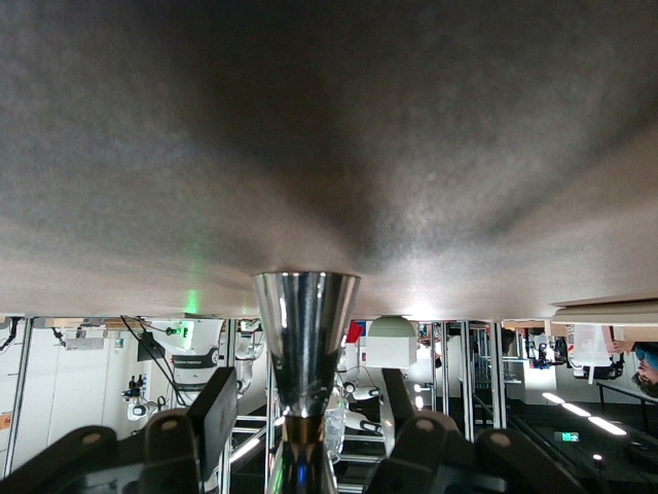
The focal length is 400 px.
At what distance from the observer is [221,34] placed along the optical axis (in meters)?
0.027

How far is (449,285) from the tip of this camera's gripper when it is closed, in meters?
0.089

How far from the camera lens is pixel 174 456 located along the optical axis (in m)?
0.094

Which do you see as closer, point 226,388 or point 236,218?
point 236,218

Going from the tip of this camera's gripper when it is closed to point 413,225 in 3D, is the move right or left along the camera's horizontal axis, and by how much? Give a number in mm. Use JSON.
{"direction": "right", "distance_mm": 26}

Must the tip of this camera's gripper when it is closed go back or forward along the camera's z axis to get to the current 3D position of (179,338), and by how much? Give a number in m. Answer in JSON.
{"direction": "forward", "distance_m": 0.949}

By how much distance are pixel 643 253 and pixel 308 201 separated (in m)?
0.096

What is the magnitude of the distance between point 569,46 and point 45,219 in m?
0.087

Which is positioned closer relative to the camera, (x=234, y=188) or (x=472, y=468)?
(x=234, y=188)

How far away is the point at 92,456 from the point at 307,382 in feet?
0.210

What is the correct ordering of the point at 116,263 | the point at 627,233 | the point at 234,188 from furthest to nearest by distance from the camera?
the point at 116,263, the point at 627,233, the point at 234,188

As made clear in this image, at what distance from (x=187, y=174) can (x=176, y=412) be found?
0.094 meters

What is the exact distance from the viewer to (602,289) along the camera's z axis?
0.202 m

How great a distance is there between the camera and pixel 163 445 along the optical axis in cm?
10.4

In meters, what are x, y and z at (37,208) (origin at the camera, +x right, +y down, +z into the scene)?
(-0.051, -0.007, 0.068)

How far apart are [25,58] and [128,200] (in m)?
0.036

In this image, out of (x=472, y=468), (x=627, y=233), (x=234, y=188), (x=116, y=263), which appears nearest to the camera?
(x=234, y=188)

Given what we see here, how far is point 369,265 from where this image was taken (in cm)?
12.9

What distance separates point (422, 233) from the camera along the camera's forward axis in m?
0.084

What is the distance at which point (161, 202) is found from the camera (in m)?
0.064

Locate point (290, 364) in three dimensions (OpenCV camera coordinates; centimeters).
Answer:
(-1.4, 3.9, 13.6)

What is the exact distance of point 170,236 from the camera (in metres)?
0.089

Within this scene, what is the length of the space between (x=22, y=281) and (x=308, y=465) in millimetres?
161

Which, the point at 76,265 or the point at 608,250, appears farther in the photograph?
the point at 76,265

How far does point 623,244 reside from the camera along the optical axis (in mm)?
95

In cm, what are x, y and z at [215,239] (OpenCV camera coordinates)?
(-2.7, -0.3, 9.1)

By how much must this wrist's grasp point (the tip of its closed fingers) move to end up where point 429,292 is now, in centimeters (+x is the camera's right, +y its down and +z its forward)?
(6.9, -3.7, 7.8)
